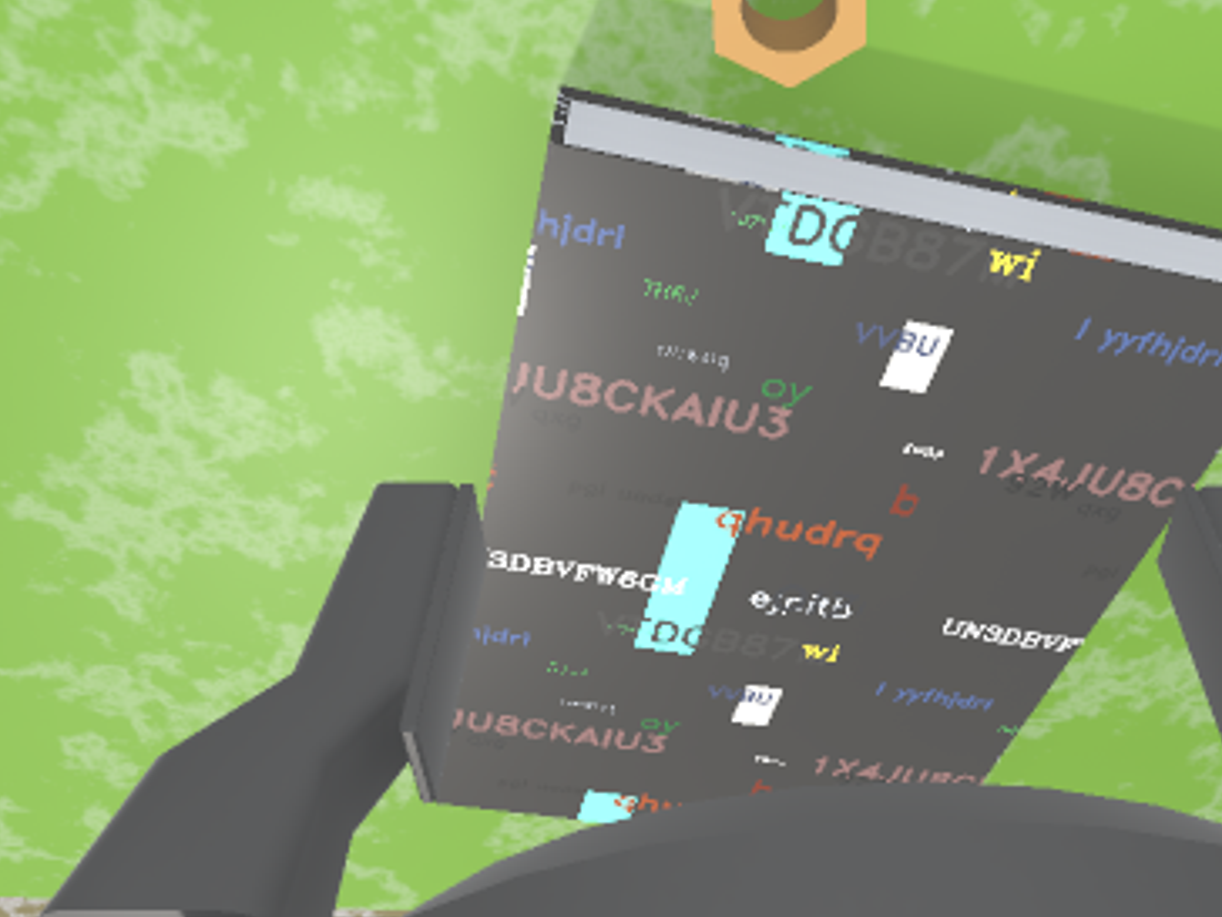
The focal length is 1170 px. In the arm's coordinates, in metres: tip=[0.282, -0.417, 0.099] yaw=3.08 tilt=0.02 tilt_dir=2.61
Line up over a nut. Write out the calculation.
Nut: pixel (800, 35)
Spot straight below the gripper: (775, 61)
Gap right in the picture ≈ 0.005 m
Gap up in the picture ≈ 0.002 m
Picture right, in the arm's axes = (cos(yaw), sin(yaw)) = (cos(3.08), sin(3.08)) = (-0.998, 0.062)
Picture up, in the arm's axes = (-sin(yaw), cos(yaw)) = (-0.062, -0.998)
Move = gap right × picture right + gap up × picture up = 0.005 × (-0.998, 0.062) + 0.002 × (-0.062, -0.998) = (-0.005, -0.002) m
Target = tip + move = (0.282, -0.417) + (-0.005, -0.002) = (0.277, -0.419) m
Distance to move = √((-0.005)² + (-0.002)²) = 0.005 m
Already lined up (within 0.02 m)? 0.005 < 0.02, so yes
